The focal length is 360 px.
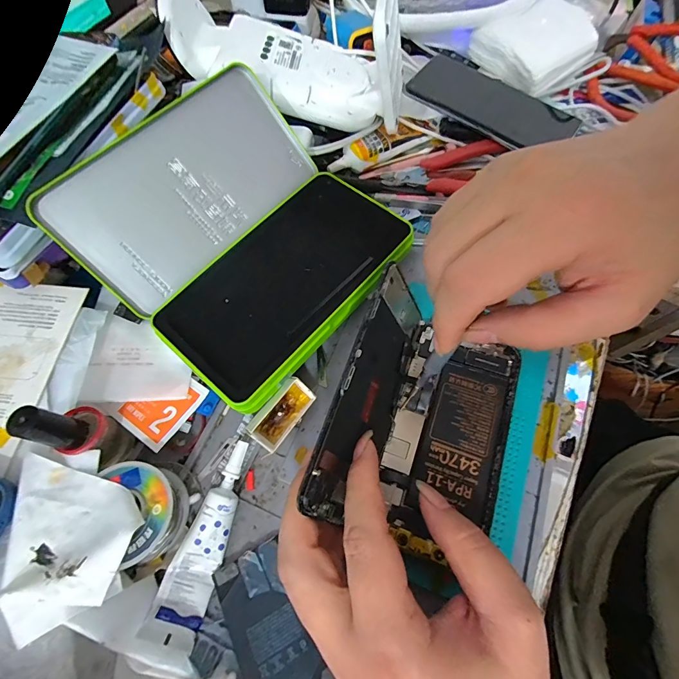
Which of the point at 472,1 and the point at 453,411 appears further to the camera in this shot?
the point at 472,1

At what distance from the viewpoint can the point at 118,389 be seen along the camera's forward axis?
24.3 centimetres

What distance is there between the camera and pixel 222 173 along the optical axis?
0.936ft

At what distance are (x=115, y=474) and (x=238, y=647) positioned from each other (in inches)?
4.59

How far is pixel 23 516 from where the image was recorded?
19.2cm

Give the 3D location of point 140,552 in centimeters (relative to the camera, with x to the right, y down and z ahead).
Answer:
(-10.6, 11.3, 19.1)

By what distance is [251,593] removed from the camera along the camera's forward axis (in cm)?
20.2

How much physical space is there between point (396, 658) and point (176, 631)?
13.0cm

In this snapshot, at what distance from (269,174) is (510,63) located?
277mm

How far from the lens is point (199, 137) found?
27.4cm

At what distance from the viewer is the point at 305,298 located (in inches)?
10.45

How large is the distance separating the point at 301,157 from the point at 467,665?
0.34 m

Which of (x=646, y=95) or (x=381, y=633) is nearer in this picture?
(x=381, y=633)

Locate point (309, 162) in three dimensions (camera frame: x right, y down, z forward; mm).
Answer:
(-26, -155, 314)

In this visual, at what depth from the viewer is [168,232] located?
27.1cm

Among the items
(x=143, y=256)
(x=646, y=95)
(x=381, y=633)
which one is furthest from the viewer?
(x=646, y=95)

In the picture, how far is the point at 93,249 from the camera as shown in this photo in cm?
24.8

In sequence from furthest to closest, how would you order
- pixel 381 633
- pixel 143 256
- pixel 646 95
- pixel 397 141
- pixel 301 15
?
pixel 301 15
pixel 646 95
pixel 397 141
pixel 143 256
pixel 381 633

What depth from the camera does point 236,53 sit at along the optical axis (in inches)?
12.44

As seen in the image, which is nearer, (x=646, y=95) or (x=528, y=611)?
(x=528, y=611)

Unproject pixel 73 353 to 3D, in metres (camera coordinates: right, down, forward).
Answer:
(-0.182, 0.010, 0.245)

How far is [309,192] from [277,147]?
0.156 feet

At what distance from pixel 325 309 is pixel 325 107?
7.93 inches
